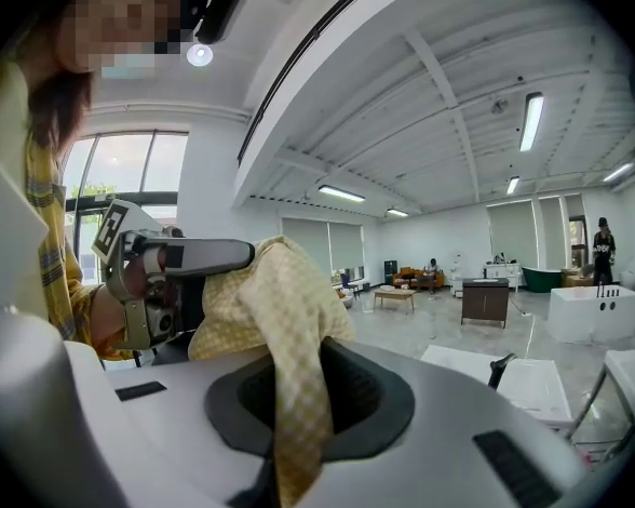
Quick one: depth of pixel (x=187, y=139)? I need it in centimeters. 262.4 centimeters.
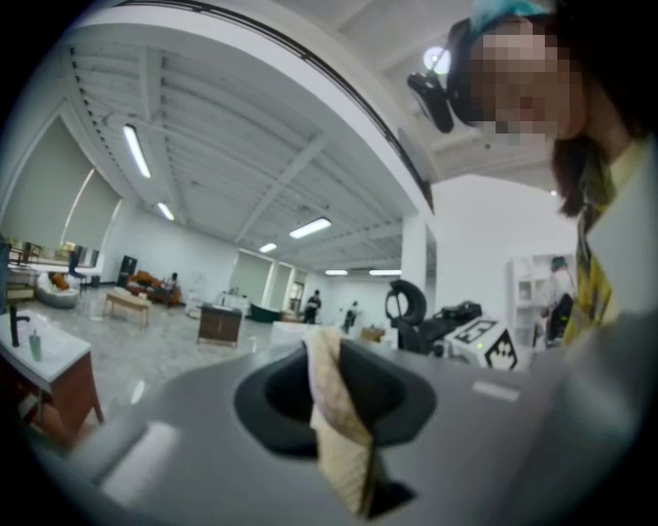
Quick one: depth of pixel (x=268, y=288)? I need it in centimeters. 513.6 centimeters.
